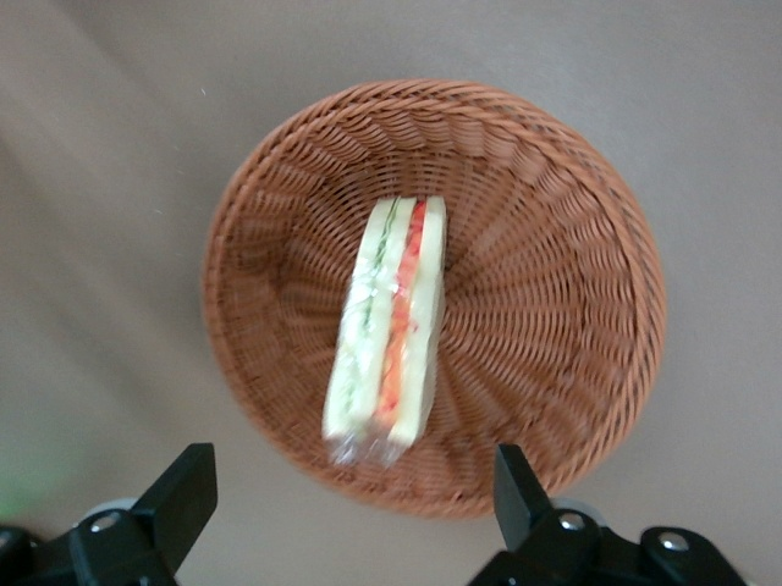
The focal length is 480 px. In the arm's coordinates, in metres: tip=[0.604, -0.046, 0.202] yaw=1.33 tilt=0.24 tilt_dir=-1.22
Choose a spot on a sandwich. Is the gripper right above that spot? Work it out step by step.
Sandwich: at (387, 327)
Where the gripper would land: (405, 347)
Gap right in the image ≈ -0.010 m
Gap up in the image ≈ 0.009 m
Image right, in the arm's axes = (cos(yaw), sin(yaw)) = (cos(1.33), sin(1.33)) = (0.238, 0.971)
Image up, in the arm's axes = (-sin(yaw), cos(yaw)) = (-0.971, 0.238)
Move = gap right × image right + gap up × image up = -0.010 × (0.238, 0.971) + 0.009 × (-0.971, 0.238) = (-0.011, -0.008) m
Target = tip + move = (0.604, -0.046) + (-0.011, -0.008) = (0.593, -0.054) m
Distance to move = √((-0.011)² + (-0.008)²) = 0.014 m
Lined up (within 0.02 m)? 0.014 < 0.02, so yes
